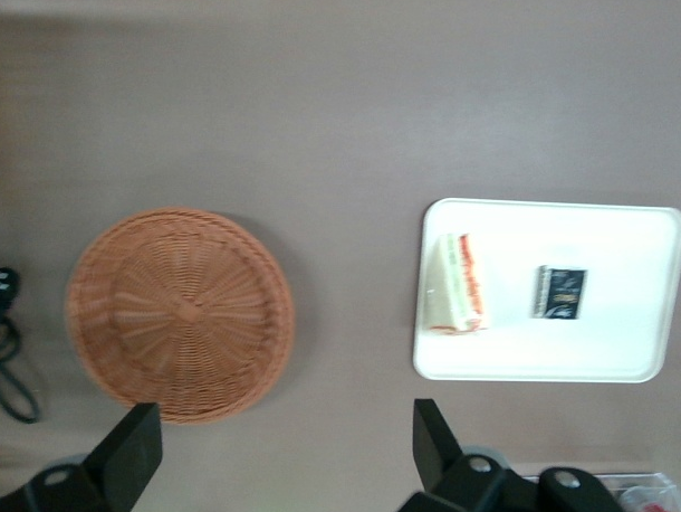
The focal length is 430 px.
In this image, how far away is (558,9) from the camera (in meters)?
0.566

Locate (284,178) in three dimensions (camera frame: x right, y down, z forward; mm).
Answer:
(-76, -105, 591)

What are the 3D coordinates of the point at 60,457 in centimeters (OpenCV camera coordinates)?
(-42.1, 30.3, 64.7)

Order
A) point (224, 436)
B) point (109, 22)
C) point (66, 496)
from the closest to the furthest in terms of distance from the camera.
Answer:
point (66, 496), point (109, 22), point (224, 436)

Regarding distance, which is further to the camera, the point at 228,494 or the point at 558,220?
the point at 228,494

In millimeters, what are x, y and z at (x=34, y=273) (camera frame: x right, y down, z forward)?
(-426, 24, 602)

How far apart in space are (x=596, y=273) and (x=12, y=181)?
0.822 meters

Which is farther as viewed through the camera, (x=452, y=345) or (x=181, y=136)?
(x=452, y=345)

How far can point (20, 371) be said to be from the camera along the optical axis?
2.047 ft

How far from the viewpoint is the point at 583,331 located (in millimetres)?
638

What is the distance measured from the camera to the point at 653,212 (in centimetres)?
61.1

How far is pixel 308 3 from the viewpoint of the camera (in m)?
0.557

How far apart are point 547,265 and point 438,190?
194 mm

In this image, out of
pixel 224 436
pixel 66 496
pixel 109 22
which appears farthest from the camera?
pixel 224 436

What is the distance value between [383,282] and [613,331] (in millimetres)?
357

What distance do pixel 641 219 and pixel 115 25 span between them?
759 millimetres

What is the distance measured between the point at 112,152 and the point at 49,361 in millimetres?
315

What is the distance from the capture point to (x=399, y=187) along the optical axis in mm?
597

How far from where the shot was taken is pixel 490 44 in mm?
570

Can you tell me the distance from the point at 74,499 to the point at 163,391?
56.6cm

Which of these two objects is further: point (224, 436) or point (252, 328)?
point (224, 436)

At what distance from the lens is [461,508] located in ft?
0.272

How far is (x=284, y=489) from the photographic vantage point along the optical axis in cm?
66.7
